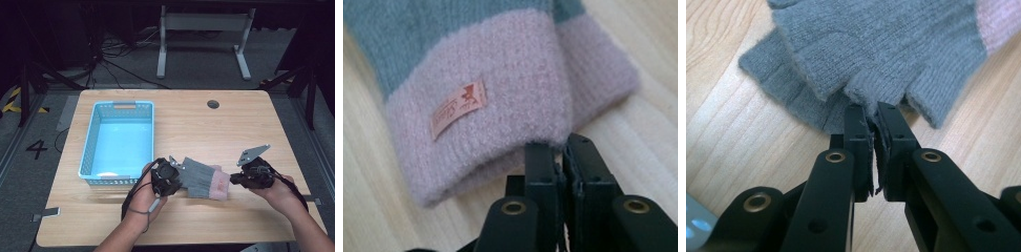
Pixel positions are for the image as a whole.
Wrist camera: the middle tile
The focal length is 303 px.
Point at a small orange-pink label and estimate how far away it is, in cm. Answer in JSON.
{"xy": [458, 109], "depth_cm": 12.7}
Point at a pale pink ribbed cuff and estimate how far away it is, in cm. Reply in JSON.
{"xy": [500, 100], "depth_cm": 10.9}
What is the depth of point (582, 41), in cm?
15.5
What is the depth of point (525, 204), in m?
0.071
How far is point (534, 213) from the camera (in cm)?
6.7
